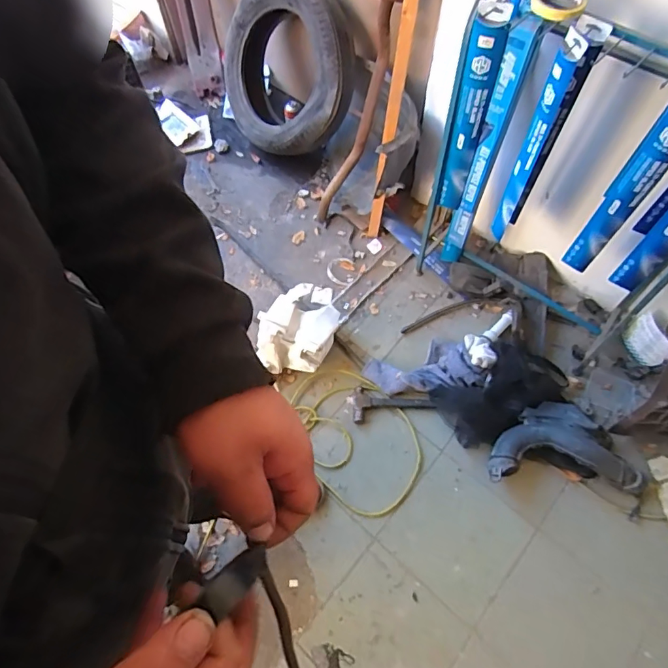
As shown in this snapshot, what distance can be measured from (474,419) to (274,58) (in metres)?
1.556

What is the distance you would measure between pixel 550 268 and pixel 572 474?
64.5cm

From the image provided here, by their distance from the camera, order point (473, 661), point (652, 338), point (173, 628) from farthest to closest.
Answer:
point (652, 338) > point (473, 661) > point (173, 628)

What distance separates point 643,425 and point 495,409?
1.279 ft

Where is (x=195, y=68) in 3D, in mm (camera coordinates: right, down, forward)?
(-566, -1089, 1917)

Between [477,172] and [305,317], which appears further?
[305,317]

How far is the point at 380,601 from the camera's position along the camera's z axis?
3.900 ft

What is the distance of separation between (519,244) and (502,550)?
3.008 feet

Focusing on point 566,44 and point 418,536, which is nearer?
point 566,44

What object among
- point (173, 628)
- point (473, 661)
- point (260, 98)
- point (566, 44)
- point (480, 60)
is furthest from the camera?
point (260, 98)

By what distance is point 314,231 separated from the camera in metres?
1.712

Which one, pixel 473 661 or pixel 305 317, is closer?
pixel 473 661

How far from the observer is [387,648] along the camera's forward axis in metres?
1.139

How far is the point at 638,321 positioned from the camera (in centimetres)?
142.2

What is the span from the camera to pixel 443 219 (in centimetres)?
166.3

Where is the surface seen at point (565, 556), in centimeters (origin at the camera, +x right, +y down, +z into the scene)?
(58.4, 55.9, 123.2)

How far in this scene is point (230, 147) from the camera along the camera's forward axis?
1875mm

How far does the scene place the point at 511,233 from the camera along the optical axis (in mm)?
1545

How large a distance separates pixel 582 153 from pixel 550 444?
766mm

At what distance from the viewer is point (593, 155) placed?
4.038ft

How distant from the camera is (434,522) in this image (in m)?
1.276

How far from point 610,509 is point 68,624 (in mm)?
1358

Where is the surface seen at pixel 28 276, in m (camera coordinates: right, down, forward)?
(-0.140, -0.026, 0.217)
